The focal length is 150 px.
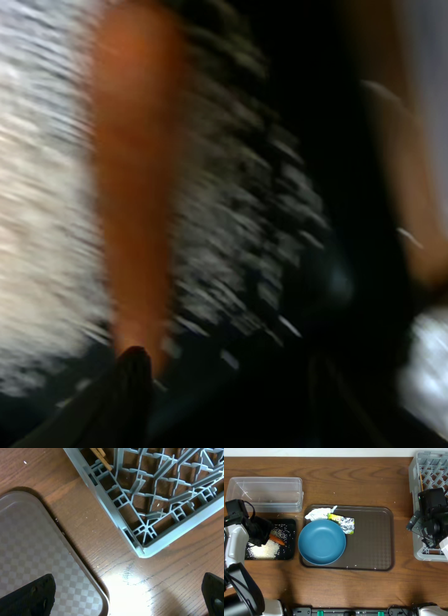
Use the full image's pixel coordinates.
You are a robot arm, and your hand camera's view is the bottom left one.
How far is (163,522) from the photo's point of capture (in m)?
0.292

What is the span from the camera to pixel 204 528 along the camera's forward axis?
293mm

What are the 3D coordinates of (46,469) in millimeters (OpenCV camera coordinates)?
(-123, -119, 296)

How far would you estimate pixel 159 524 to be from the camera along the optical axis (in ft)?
0.958

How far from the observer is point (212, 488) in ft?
0.923

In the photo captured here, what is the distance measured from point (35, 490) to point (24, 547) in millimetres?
111

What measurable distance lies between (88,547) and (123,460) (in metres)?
0.181

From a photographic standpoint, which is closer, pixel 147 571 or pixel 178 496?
pixel 178 496

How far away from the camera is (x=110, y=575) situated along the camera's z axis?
302 millimetres

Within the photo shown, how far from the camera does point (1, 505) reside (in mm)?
296

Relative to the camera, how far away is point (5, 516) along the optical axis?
0.299m

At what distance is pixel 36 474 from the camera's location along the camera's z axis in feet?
0.973

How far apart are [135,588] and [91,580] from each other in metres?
0.090

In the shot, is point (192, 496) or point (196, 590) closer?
point (192, 496)

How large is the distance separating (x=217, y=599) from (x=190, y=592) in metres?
0.261

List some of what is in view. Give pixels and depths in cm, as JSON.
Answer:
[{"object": "table", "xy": [174, 560], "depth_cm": 29.8}]

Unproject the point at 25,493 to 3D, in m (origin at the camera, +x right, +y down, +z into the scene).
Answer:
(-0.160, -0.071, 0.294)

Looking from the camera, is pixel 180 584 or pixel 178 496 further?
pixel 180 584
